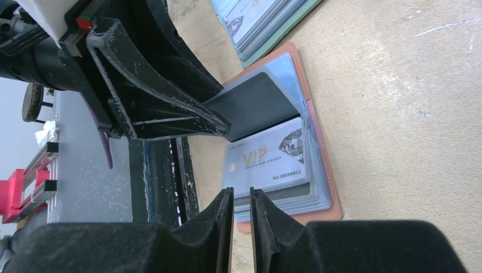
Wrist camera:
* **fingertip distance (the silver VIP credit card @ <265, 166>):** 6.3 cm
